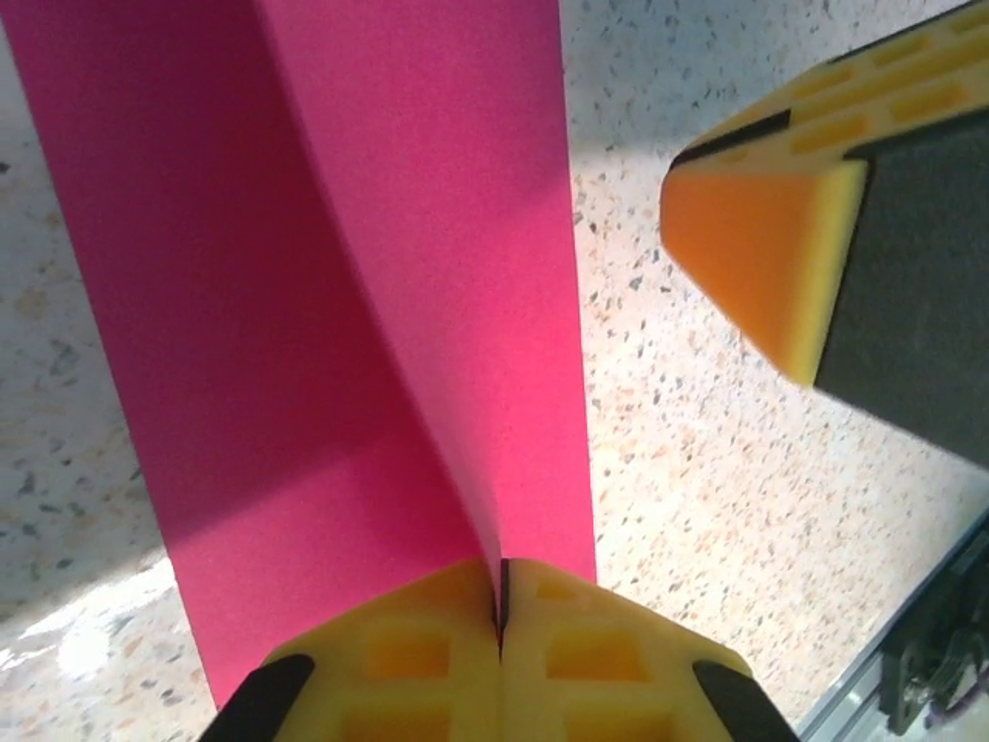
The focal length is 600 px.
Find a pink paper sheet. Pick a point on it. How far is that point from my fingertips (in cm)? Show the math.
Where the fingertips would meet: pixel (502, 591), depth ≈ 9.3 cm
Pink paper sheet: pixel (314, 194), depth ≈ 10.5 cm
Ahead = object depth - fingertip depth = 10.5 - 9.3 = 1.2 cm
Right of the fingertips ≈ -3.3 cm
Down from the fingertips ≈ -6.5 cm
Distance = √(ahead² + right² + down²) = √(1.2² + (-3.3)² + (-6.5)²) = 7.4 cm
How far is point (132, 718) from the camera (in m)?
0.105
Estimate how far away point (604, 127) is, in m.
0.140
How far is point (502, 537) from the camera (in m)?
0.145
